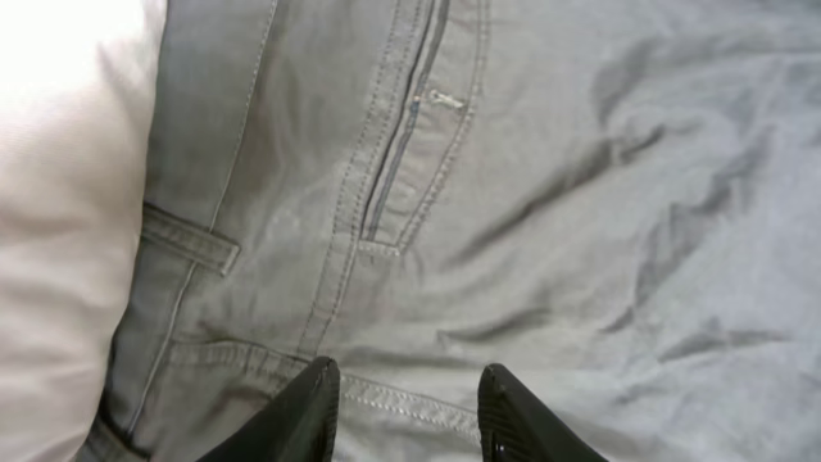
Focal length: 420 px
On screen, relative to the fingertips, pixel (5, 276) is higher.
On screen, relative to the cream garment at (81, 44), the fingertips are lower.
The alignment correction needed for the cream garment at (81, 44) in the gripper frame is 9.2 cm to the left and 6.9 cm up.
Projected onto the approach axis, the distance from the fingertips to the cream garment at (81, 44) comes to 5.7 cm.
